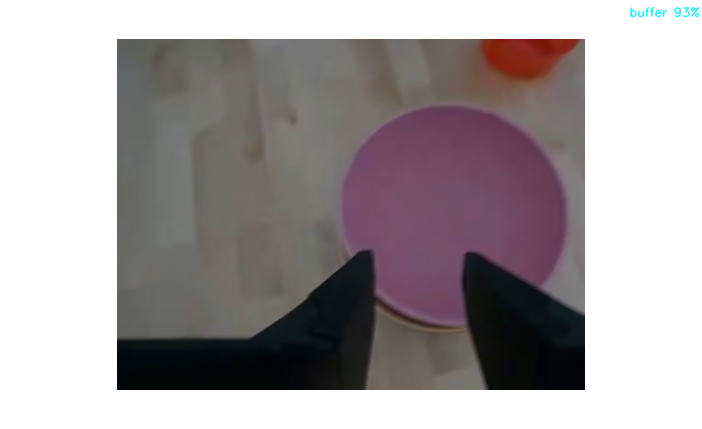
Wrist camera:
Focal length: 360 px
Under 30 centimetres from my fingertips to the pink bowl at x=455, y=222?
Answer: Yes.
